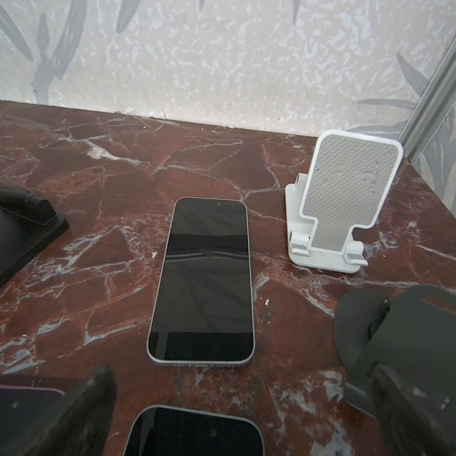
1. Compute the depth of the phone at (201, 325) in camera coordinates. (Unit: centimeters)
approximately 17.9 centimeters
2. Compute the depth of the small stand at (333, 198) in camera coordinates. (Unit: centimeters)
approximately 21.2 centimeters
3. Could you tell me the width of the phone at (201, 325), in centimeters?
approximately 7.1 centimeters
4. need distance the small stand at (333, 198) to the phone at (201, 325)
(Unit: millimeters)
approximately 139 millimeters
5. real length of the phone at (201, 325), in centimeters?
approximately 14.4 centimeters
